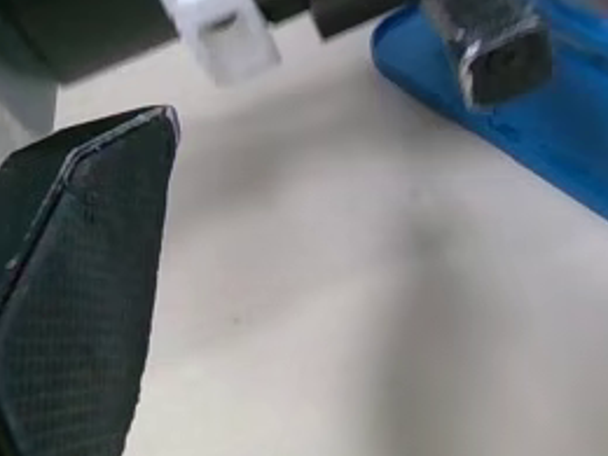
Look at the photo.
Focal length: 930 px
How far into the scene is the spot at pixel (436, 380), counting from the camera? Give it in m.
Estimated at 0.17 m.

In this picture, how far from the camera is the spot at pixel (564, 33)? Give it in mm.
Approximately 163 mm.

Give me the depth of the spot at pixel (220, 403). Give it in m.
About 0.17 m from the camera.

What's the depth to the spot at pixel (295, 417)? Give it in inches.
It's 7 in away.

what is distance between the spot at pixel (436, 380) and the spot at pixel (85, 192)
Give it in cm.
10 cm

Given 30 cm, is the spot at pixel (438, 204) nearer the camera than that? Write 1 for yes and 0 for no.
1

